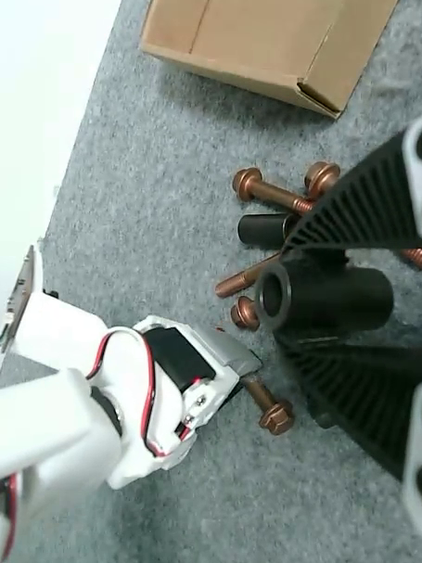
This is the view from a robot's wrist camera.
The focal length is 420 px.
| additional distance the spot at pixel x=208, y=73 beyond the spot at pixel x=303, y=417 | 0.037 metres |
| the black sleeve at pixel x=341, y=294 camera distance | 0.119 metres |
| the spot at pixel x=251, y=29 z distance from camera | 0.263 metres |
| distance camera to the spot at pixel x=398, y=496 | 0.184 metres |
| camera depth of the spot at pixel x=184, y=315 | 0.289 metres |
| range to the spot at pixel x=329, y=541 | 0.205 metres |
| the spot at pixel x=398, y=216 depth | 0.083 metres |
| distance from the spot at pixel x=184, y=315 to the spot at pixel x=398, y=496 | 0.161 metres |
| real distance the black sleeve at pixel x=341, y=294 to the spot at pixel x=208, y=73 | 0.194 metres |
